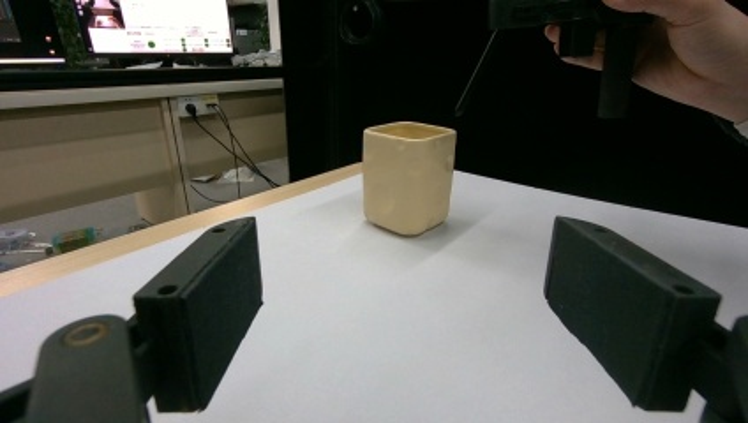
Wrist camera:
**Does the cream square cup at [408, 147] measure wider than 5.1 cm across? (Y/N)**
Y.

